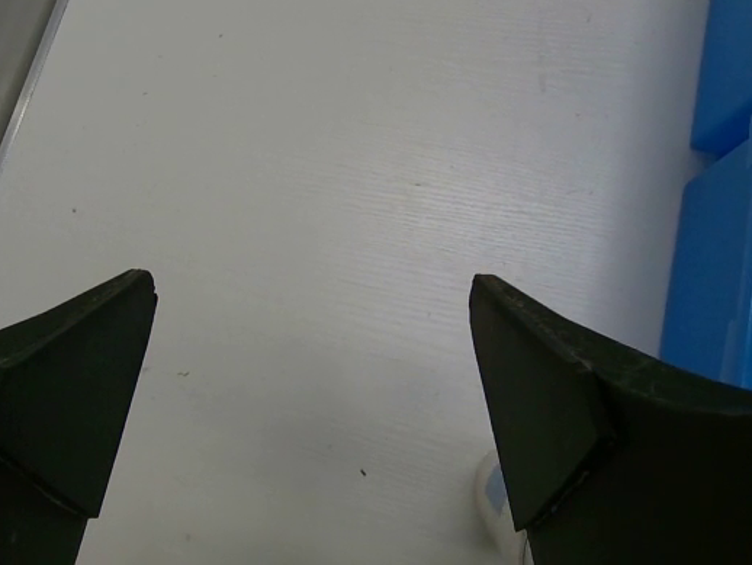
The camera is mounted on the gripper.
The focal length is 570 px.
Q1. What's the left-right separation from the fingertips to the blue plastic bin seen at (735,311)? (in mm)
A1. It comes to 185 millimeters right.

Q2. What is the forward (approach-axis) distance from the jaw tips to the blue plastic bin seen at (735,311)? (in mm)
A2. That'd be 47 millimeters.

